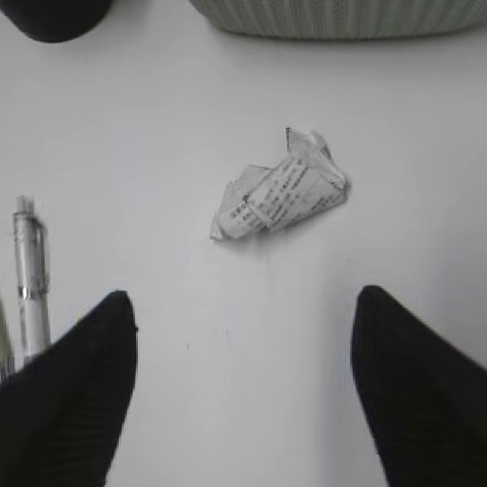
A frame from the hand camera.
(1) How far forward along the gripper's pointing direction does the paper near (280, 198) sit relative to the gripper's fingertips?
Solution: Approximately 12.2 centimeters.
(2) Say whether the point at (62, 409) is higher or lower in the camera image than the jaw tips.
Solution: Lower.
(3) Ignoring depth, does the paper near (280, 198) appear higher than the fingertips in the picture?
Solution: Yes.
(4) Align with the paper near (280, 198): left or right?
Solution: Right.
